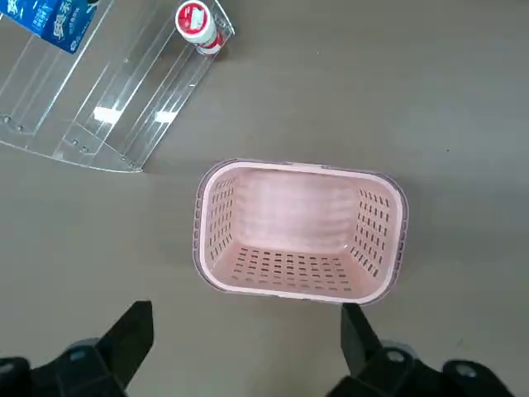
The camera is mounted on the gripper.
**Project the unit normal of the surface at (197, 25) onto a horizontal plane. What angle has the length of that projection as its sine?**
2 deg

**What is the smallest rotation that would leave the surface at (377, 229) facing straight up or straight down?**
85 deg

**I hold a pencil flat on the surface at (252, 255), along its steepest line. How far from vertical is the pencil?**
7 deg

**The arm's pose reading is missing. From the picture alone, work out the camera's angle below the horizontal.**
81 deg

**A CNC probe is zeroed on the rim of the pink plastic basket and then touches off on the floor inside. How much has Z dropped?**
171 mm

